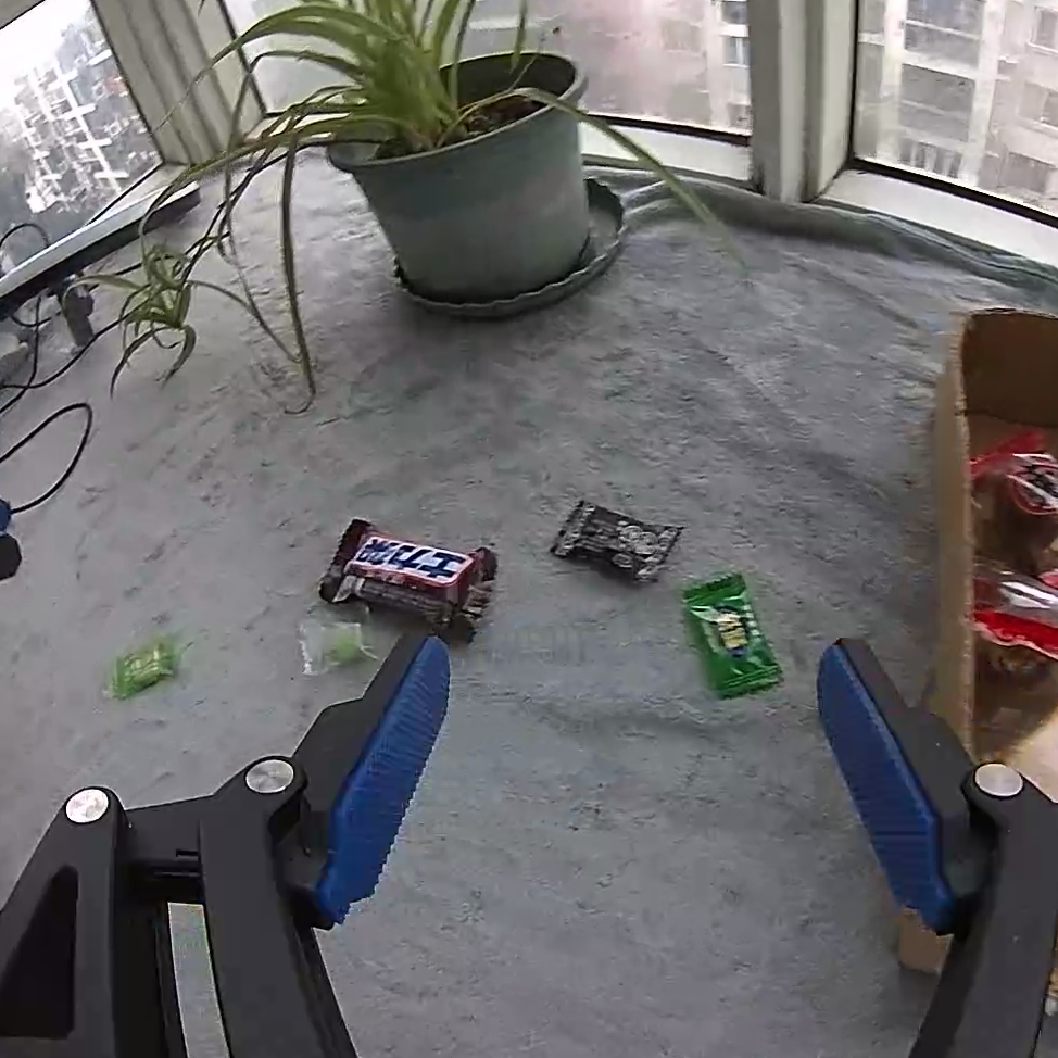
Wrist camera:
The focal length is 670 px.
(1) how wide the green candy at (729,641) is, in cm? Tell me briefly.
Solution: 2.5 centimetres wide.
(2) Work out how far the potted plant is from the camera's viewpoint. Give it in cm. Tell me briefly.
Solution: Depth: 28.8 centimetres.
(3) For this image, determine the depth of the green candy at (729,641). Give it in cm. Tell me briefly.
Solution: That's 24.5 centimetres.
